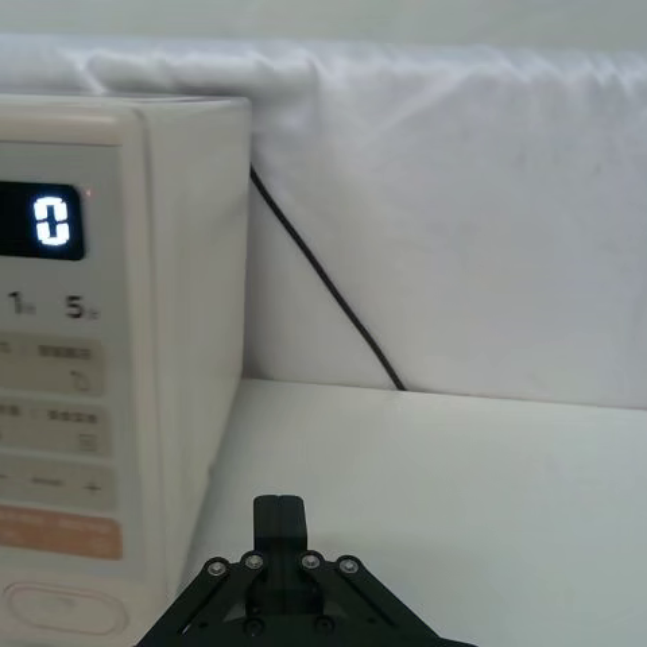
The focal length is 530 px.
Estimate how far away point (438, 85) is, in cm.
39.6
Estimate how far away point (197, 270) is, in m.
0.256
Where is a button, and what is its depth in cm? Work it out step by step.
Position in the image: (62, 607)
Edge pixels: (5, 600), (129, 619)
Apparent size = √((129 − 5)² + (619 − 600)²) = 125 px
Physical size ≈ 5.8 cm
Depth = focal length × physical size ÷ apparent size = 530 × 5.8 ÷ 125 = 24.6 cm
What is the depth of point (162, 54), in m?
0.410
